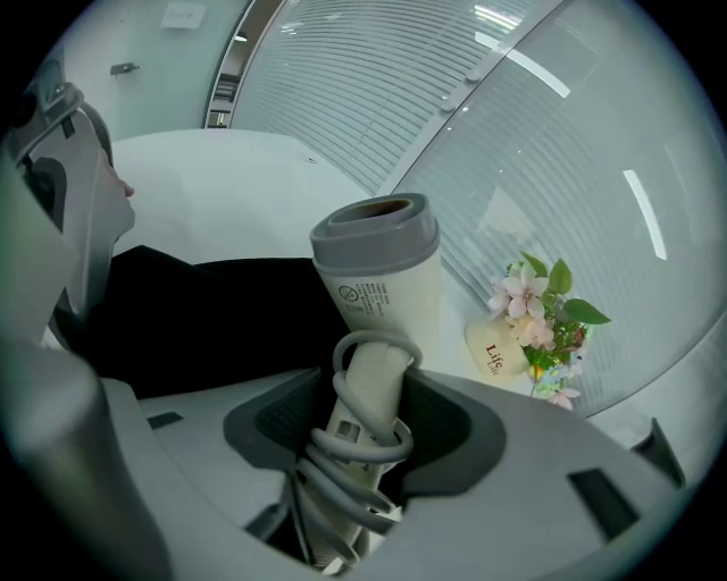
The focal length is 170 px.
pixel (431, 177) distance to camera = 0.346 meters
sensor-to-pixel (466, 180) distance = 0.312 meters
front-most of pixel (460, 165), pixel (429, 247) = pixel (429, 247)
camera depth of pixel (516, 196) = 0.270 meters
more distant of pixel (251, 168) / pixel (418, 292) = pixel (251, 168)
